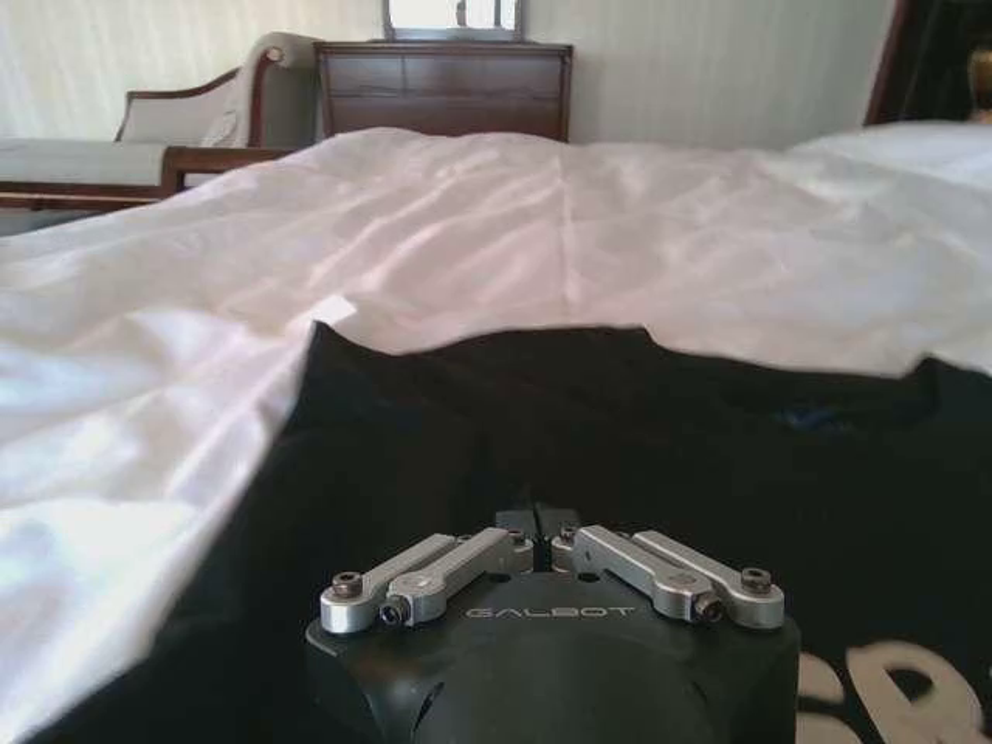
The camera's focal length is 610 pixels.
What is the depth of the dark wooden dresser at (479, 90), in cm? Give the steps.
Actual size ≈ 108.9 cm
Edge pixels: (322, 87), (570, 92)
Apparent size = √((570 − 322)² + (92 − 87)²) = 248 px
Depth = focal length × actual size ÷ apparent size = 610 × 108.9 ÷ 248 = 267.9 cm
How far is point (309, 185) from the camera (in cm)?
78.1
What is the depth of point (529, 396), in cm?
28.5
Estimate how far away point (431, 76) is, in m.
2.641
